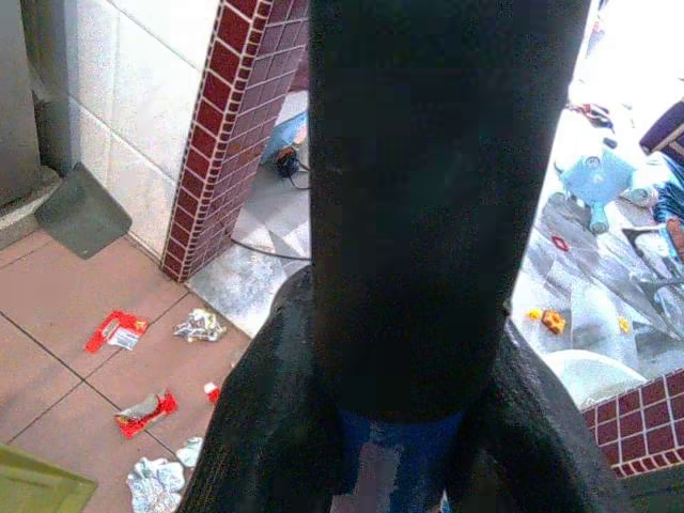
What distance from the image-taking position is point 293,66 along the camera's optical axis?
74.2 cm

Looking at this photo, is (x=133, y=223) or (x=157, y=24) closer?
(x=157, y=24)

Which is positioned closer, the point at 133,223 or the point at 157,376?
the point at 157,376

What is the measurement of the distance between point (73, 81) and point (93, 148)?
13.5 cm

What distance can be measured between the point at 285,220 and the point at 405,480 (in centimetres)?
122.7

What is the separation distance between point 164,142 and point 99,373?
0.454m

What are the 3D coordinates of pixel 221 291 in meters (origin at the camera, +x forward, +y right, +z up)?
(1.036, -0.292, -0.095)

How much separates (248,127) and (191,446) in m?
0.594

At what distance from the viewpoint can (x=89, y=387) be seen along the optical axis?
804 millimetres

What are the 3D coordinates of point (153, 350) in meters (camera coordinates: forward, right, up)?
(0.888, -0.392, -0.203)

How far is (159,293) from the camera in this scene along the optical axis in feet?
3.175

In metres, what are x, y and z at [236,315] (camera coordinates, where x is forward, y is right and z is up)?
(1.013, -0.251, -0.151)

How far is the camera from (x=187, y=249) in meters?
0.915

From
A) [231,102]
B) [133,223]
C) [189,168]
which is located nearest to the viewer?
[231,102]

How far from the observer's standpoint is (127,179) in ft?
2.986

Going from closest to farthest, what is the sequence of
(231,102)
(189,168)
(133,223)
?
1. (231,102)
2. (189,168)
3. (133,223)

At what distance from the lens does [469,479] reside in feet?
0.201

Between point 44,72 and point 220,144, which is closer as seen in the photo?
point 220,144

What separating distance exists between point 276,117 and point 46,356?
0.623 meters

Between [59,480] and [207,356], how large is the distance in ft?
1.044

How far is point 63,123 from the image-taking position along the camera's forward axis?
0.913 m

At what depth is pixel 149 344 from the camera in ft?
2.923

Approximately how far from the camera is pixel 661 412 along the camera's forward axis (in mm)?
758
